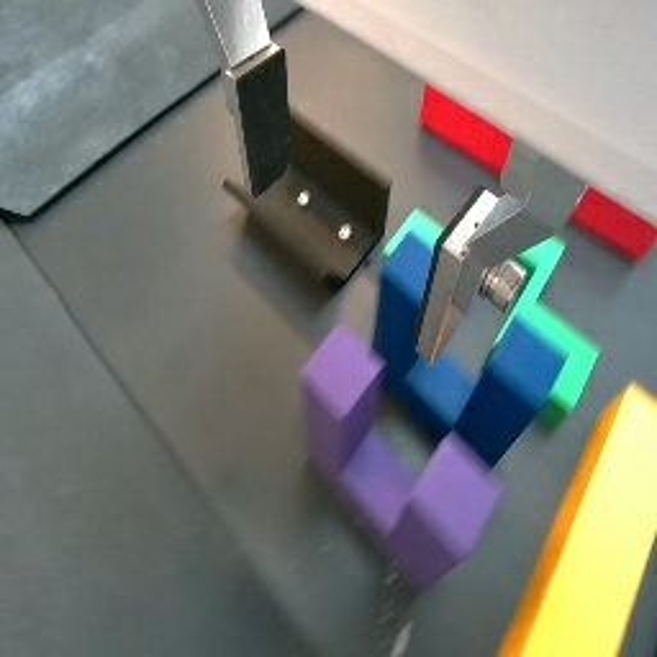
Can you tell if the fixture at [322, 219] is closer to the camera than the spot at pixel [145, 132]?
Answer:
Yep
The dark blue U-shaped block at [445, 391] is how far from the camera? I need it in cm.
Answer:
I'd estimate 27.0 centimeters.
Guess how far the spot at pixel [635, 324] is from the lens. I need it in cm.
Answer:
The camera is 32.9 centimeters from the spot at pixel [635, 324].
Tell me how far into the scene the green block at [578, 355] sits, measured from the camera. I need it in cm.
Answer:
28.5 centimeters from the camera.
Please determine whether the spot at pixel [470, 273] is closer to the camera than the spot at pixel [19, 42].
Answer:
Yep
